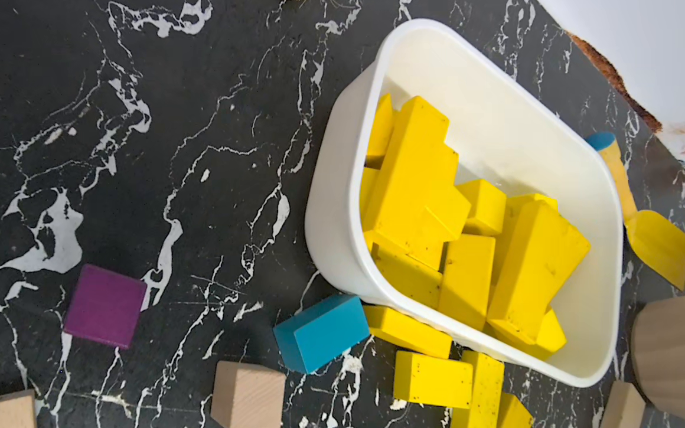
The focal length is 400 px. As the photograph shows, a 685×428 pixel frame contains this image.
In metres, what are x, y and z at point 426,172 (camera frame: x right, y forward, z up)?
(0.049, 0.271, 0.023)

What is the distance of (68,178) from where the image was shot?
17.7 centimetres

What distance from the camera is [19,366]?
0.493 ft

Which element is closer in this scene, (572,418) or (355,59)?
(355,59)

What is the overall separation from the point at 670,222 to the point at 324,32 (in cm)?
50.4

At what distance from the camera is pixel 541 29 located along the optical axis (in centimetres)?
47.5

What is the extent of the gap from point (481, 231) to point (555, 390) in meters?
0.17

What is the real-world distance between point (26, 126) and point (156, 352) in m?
0.13

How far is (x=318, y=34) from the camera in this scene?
295mm

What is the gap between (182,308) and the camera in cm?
20.2

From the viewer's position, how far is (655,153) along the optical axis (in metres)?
0.59

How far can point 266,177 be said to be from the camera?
0.818ft

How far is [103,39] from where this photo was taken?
0.655ft

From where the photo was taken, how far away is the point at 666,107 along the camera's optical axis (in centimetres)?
60.1

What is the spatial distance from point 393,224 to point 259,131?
0.10 meters

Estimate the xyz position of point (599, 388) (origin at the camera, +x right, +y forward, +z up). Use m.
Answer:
(0.233, 0.432, -0.156)

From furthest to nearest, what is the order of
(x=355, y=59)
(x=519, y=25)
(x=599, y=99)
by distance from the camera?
(x=599, y=99)
(x=519, y=25)
(x=355, y=59)

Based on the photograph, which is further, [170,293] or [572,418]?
[572,418]

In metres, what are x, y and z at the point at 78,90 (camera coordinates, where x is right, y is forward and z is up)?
(-0.138, 0.187, 0.062)

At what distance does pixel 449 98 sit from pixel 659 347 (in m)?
0.32

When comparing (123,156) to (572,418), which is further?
(572,418)

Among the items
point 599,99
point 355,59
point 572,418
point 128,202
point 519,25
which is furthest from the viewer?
point 599,99

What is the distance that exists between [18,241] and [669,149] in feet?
2.50
